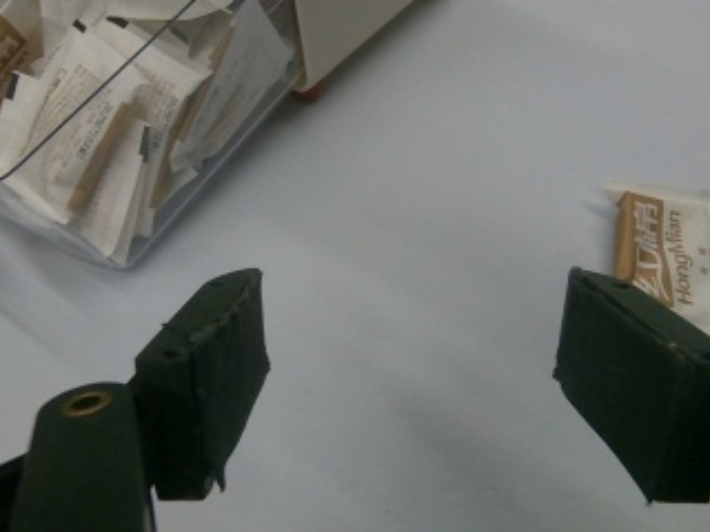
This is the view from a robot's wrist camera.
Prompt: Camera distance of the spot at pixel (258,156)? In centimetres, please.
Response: 21.4

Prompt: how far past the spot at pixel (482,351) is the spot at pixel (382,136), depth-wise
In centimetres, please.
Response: 5.9

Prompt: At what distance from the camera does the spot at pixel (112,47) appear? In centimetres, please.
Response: 16.8

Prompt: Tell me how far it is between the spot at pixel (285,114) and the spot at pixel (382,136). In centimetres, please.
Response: 4.9

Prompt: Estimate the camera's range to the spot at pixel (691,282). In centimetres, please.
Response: 16.4

